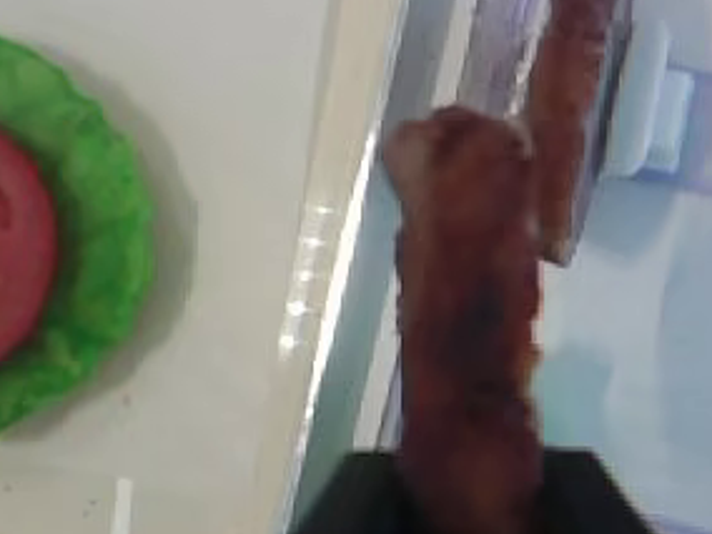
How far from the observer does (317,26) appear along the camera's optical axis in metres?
0.356

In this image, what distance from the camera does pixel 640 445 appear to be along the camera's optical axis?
335mm

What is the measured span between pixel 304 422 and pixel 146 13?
128 mm

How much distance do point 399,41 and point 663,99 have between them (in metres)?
0.087

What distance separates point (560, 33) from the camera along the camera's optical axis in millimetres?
247

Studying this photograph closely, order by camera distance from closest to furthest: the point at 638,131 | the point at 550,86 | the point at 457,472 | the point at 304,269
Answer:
the point at 457,472, the point at 550,86, the point at 638,131, the point at 304,269

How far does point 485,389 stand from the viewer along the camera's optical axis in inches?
4.06

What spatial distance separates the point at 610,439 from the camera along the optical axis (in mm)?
338

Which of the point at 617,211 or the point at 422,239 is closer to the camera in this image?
the point at 422,239

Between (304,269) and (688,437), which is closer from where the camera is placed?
(688,437)

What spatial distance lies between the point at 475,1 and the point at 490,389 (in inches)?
10.29

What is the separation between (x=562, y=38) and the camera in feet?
0.811

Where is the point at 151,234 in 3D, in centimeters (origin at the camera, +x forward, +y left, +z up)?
(36.6, 5.9, 0.9)

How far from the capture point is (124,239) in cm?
34.6

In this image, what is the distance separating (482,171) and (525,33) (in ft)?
0.806

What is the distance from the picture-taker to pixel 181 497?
36.3cm

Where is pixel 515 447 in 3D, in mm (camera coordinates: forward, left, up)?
(103, -14, -15)

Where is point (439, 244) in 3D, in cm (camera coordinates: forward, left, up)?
(10.8, -0.7, 0.2)

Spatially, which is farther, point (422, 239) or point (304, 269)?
point (304, 269)

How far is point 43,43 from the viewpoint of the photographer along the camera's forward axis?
0.376 meters

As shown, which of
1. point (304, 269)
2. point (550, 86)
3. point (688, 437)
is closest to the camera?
point (550, 86)

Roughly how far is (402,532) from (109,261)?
25.1cm
